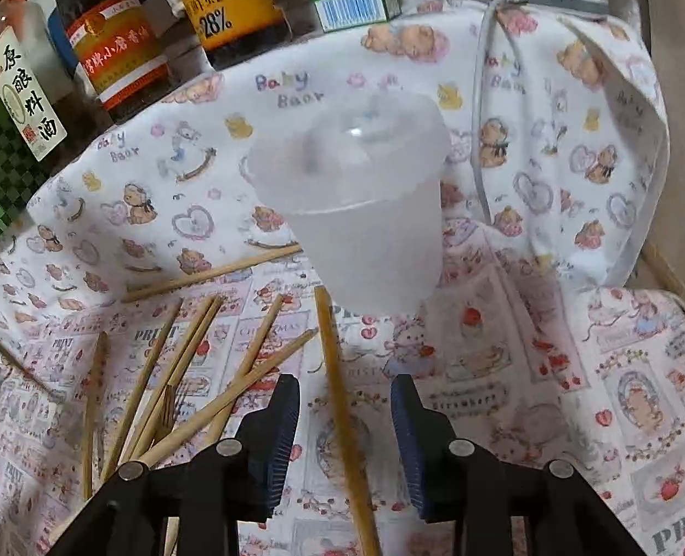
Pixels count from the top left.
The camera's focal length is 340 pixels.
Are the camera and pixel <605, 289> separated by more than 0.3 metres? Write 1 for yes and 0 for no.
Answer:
0
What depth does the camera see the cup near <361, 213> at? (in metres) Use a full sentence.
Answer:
Measured from the camera, the cup near <361, 213> is 0.130 metres away.
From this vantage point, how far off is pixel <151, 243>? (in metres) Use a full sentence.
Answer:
Pixel <151, 243> sits 0.256 metres from the camera.
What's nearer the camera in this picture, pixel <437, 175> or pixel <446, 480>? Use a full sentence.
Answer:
For pixel <437, 175> versus pixel <446, 480>, closer to the camera is pixel <446, 480>.
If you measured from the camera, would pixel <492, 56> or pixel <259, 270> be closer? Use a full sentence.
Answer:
In the depth comparison of pixel <492, 56> and pixel <259, 270>, the closer one is pixel <492, 56>.
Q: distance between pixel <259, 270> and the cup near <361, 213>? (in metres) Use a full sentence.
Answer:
From pixel <259, 270> to the cup near <361, 213> it is 0.152 metres.
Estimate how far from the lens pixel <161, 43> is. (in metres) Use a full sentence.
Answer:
The estimated depth of pixel <161, 43> from the camera is 0.197 metres.
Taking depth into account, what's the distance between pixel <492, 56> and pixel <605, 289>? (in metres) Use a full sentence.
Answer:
The Euclidean distance from pixel <492, 56> to pixel <605, 289> measures 0.153 metres.
